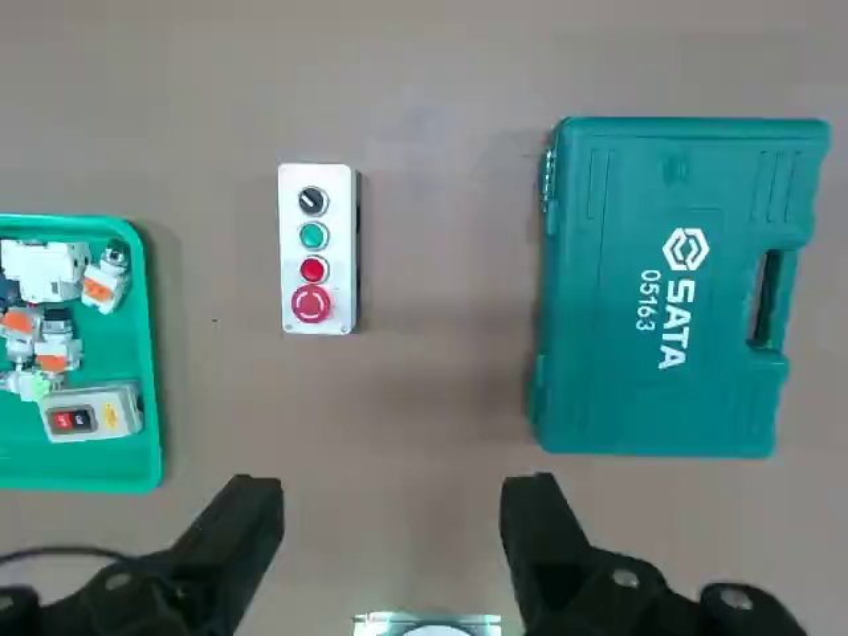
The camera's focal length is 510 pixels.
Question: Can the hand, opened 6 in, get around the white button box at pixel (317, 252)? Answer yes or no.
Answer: Yes

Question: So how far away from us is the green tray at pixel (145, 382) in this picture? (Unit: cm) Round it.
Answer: 59 cm

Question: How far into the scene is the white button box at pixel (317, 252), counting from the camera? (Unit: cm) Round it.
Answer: 51 cm

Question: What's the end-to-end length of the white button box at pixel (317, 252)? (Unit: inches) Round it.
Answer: 7 in

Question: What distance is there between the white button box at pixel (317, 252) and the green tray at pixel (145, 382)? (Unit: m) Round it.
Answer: 0.27 m

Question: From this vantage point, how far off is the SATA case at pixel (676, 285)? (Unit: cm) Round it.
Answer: 50 cm

